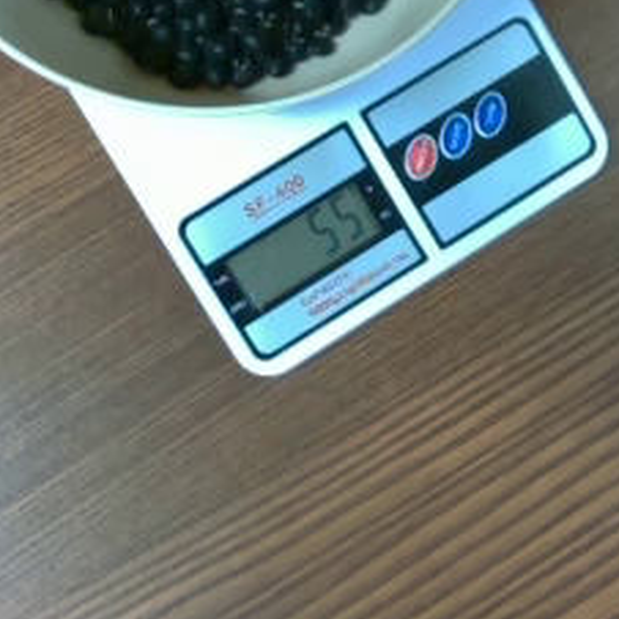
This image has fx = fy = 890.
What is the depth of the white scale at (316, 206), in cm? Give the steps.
True size ≈ 15.3 cm
Edge pixels: (164, 245), (541, 16)
Size in pixels = sqrt((541 - 164)^2 + (245 - 16)^2) = 441 px
Depth = focal length * true size / size in pixels = 890 * 15.3 / 441 = 30.9 cm
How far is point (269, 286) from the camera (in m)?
0.302
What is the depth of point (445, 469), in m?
0.321
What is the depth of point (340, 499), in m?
0.318
